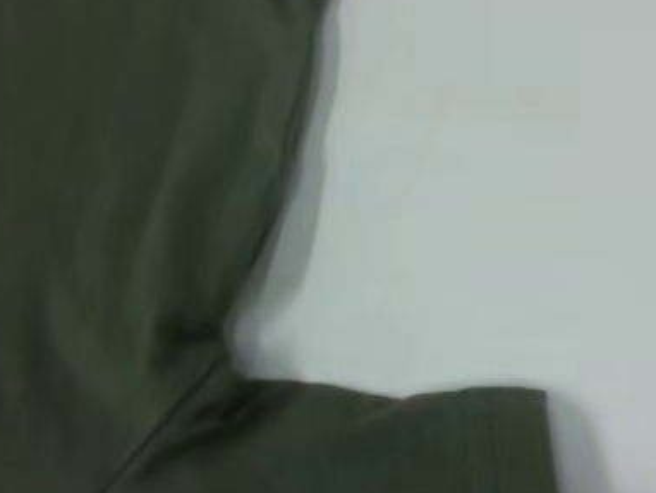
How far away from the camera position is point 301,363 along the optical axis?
0.278 meters

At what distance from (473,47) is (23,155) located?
0.466ft

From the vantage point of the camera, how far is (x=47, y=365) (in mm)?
290

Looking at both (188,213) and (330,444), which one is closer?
(330,444)

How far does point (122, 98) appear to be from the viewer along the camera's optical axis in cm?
33.1

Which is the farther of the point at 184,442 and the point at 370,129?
the point at 370,129

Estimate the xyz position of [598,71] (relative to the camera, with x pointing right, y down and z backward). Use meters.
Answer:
(0.078, -0.050, -0.299)

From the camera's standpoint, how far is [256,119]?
0.313m

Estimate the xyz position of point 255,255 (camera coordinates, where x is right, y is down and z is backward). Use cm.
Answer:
(-2.0, 0.2, -29.1)

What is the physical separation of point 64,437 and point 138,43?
13.0 centimetres

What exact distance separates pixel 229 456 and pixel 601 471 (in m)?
0.094

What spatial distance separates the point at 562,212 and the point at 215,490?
0.387ft

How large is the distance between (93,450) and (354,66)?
136 millimetres

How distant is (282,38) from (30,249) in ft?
0.326

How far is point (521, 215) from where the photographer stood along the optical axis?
0.284 m

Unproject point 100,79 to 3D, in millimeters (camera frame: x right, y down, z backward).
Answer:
(-72, -53, -336)

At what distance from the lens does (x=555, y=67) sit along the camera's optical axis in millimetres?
302

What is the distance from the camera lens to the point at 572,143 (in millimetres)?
290

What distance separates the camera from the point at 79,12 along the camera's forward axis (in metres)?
0.351

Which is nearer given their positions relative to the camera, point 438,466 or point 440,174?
point 438,466

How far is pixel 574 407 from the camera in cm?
25.6
